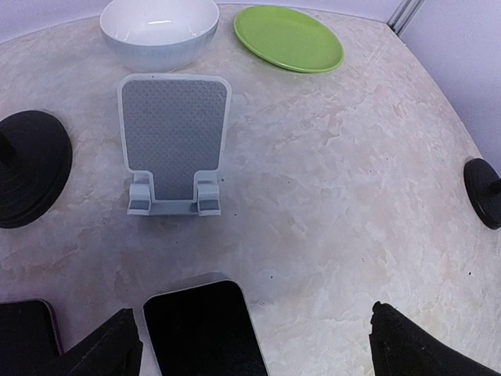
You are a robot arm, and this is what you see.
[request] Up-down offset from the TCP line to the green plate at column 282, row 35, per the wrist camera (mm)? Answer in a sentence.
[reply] According to the wrist camera, the green plate sits relative to the claw's center line at 125 mm up.
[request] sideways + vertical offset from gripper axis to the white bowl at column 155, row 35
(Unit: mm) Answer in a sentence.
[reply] The alignment correction needed for the white bowl at column 155, row 35 in the end effector's frame is 104 mm to the left and 123 mm up.
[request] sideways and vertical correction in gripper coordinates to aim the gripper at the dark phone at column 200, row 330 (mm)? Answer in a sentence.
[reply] The in-plane displacement from the gripper axis to the dark phone at column 200, row 330 amounts to 35 mm to the left and 72 mm down.
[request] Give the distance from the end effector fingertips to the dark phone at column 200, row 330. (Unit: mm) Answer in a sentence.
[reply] The Euclidean distance from the gripper fingertips to the dark phone at column 200, row 330 is 92 mm.
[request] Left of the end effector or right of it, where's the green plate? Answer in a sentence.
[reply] The lateral correction needed for the green plate is to the right.
